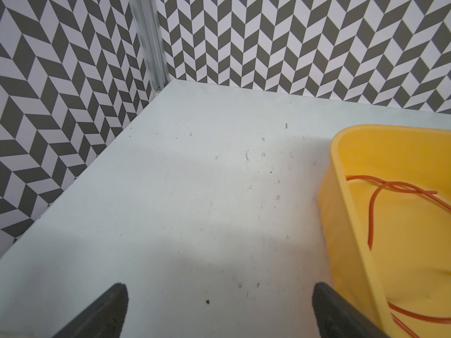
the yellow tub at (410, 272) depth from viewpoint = 18.5cm
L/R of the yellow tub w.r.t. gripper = Right
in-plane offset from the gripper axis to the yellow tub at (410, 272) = 19.1cm right, 6.5cm down
